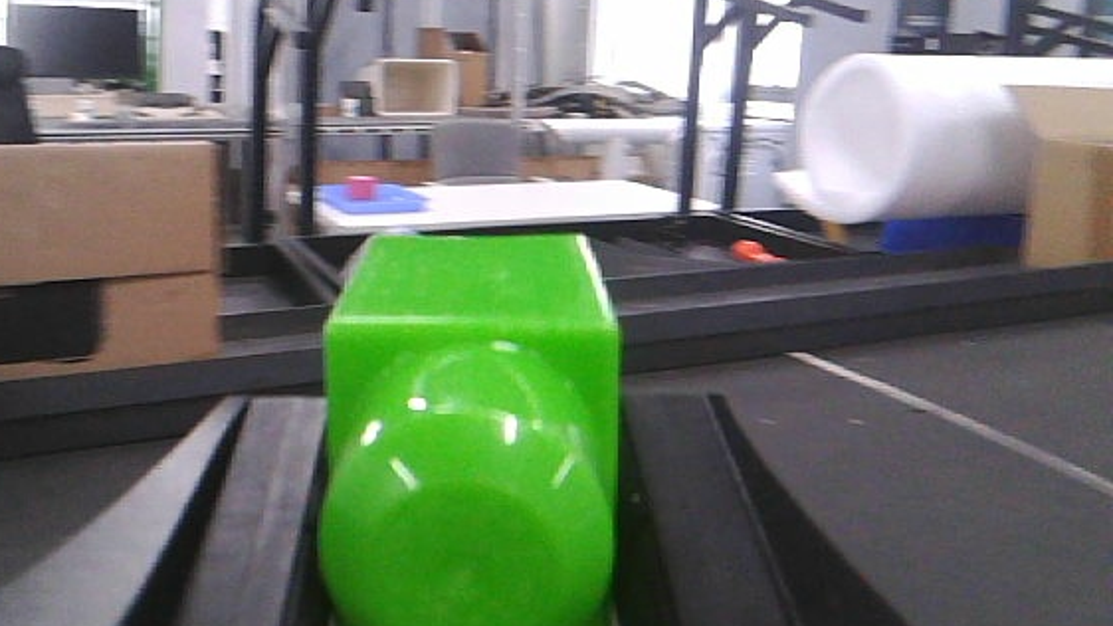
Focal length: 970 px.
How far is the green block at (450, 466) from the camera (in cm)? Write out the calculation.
True size ~ 3.1 cm
Opposite edges: (327, 466), (618, 466)
Size in pixels = 618 - 327 = 291 px
Depth = focal length * true size / size in pixels = 970 * 3.1 / 291 = 10.3 cm
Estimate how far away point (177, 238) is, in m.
1.051
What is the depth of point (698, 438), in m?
0.108
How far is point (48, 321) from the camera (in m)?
0.990
